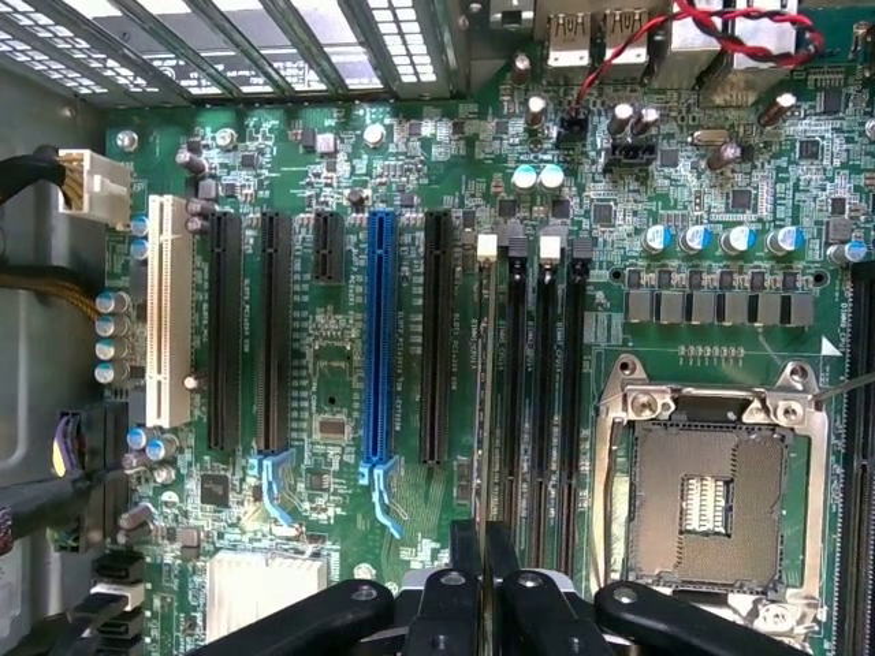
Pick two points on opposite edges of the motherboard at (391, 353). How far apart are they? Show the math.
Actual span ~ 26.6 cm
Endpoints: (129, 354), (852, 352)
Span in pixels = sqrt((852 - 129)**2 + (354 - 352)**2) = 723 px
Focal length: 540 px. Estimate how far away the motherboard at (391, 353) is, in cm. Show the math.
Distance from the camera = focal length * actual span / span in pixels = 540 * 26.6 / 723 = 19.9 cm
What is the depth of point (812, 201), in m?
0.18
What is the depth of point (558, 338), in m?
0.19
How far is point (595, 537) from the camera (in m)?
0.19
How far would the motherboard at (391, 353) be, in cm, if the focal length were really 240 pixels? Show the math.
Distance from the camera = focal length * actual span / span in pixels = 240 * 26.6 / 723 = 8.8 cm
